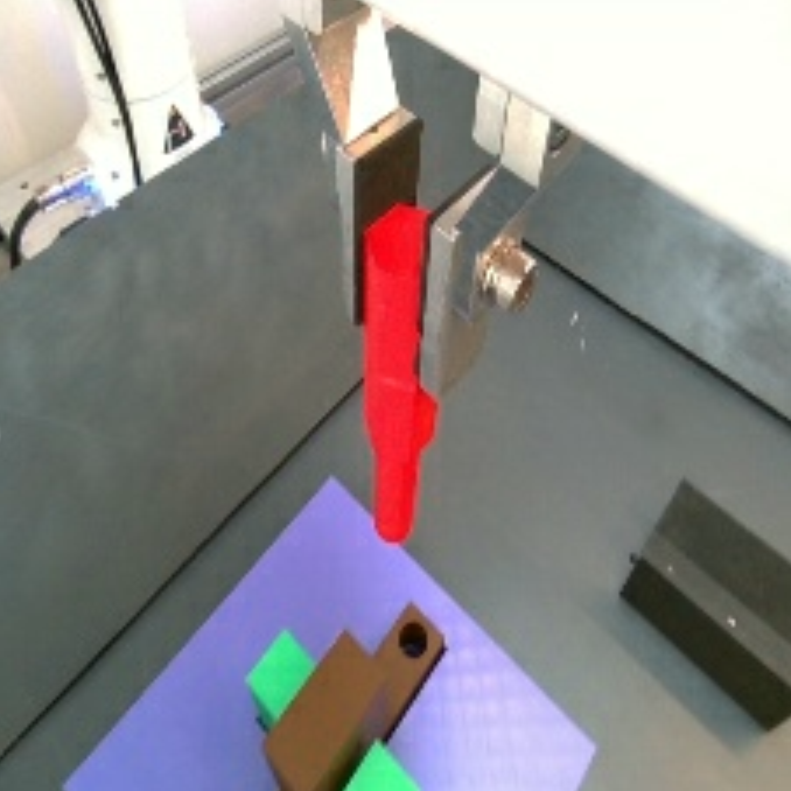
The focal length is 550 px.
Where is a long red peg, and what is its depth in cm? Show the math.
Position in the image: (400, 418)
Edge pixels: (400, 208), (400, 540)
Size in the image = 540 - 208 = 332 px
Real size ≈ 10.0 cm
Distance = focal length · real size / size in the image = 550 · 10.0 / 332 = 16.6 cm
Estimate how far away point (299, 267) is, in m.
0.50
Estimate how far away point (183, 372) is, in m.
0.45
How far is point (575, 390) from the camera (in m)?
0.54
